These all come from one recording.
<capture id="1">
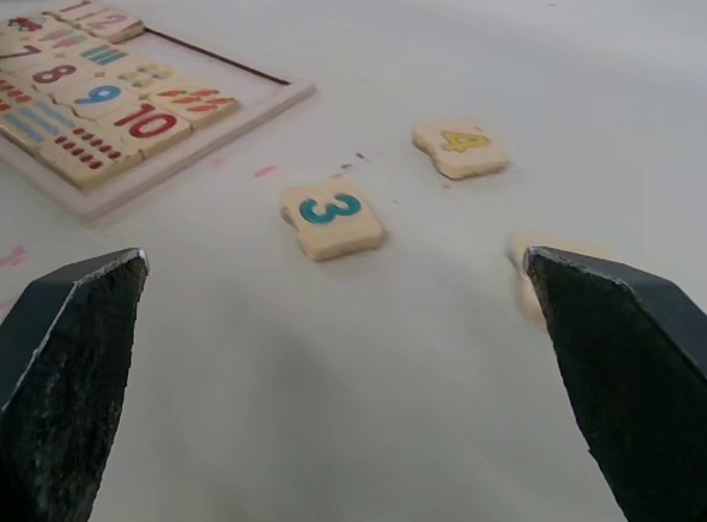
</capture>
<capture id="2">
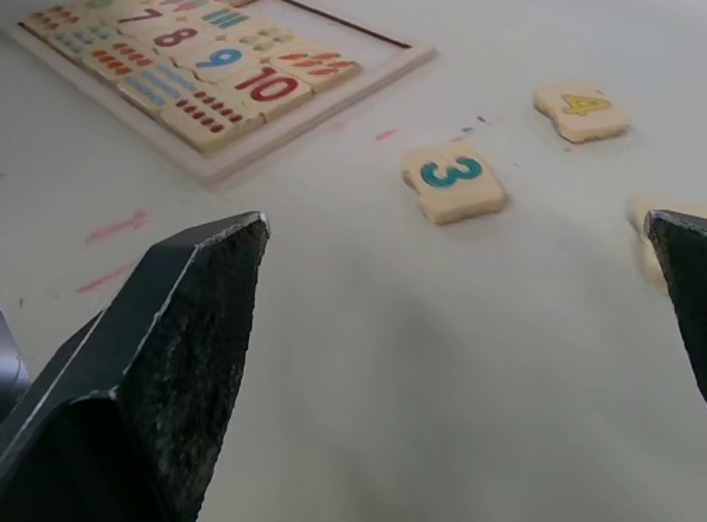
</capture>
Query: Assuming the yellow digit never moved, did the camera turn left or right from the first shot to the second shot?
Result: left
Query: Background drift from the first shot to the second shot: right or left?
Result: right
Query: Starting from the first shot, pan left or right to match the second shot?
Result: left
